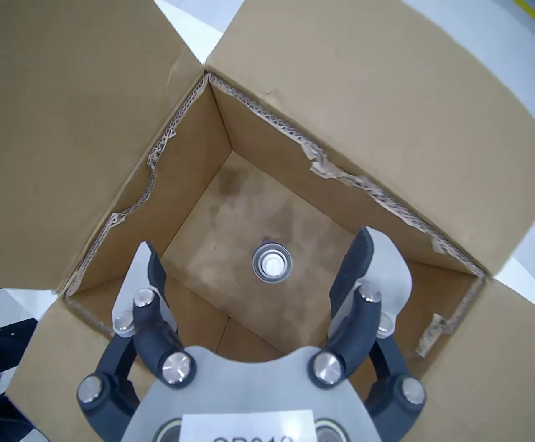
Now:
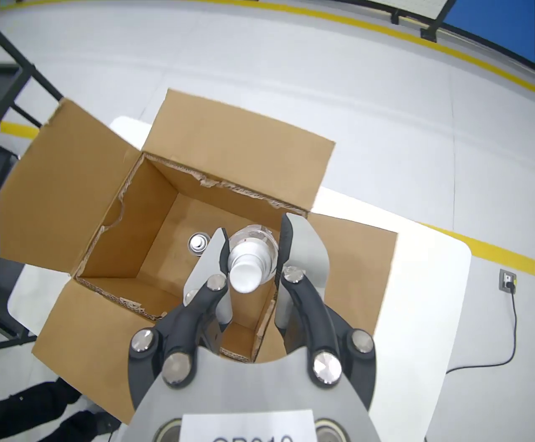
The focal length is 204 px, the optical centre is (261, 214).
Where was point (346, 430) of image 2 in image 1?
on the gripper
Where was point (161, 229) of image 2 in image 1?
[199, 203]
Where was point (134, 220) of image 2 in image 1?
[168, 194]
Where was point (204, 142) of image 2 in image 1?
[346, 83]
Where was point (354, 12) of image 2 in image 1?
out of view
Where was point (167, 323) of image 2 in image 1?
on the gripper
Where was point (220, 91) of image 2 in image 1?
out of view
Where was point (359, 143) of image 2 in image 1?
hidden
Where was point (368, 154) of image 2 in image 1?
hidden
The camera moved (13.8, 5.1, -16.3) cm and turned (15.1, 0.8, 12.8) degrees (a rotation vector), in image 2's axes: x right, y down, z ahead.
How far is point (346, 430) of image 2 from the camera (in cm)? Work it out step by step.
Match in image 1: it moves with the camera, so can't triangulate
Depth by eye ~ 4.5 cm
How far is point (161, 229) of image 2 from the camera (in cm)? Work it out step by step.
Match in image 1: (199, 203)
Lens distortion: small
Corrected for the turn = (199, 203) rotated by (-15.1, -0.8, -12.8) degrees = (199, 272)
Disparity in y = 272 - 229 = 43 px
Pixels from centre = 272 - 214 = 58 px
Depth = (focal length * move down - pixels from centre * move ahead) / disparity = (204 * 5.1 - 58 * (-16.3)) / 43 = (1040.4 - (-945.4)) / 43 = 1985.8 / 43 = 46.2 cm
